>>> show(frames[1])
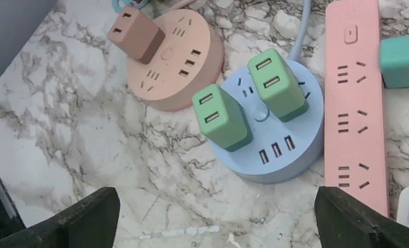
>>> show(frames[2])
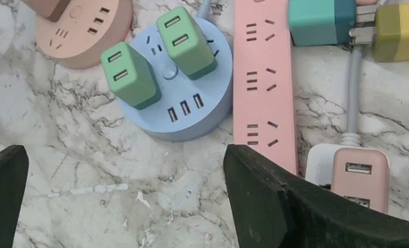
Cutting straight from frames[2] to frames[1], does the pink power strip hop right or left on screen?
right

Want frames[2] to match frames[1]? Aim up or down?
up

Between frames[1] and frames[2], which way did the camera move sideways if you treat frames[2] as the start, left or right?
left

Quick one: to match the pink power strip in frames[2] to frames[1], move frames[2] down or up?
down

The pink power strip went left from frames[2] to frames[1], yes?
no

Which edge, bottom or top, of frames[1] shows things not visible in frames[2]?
top

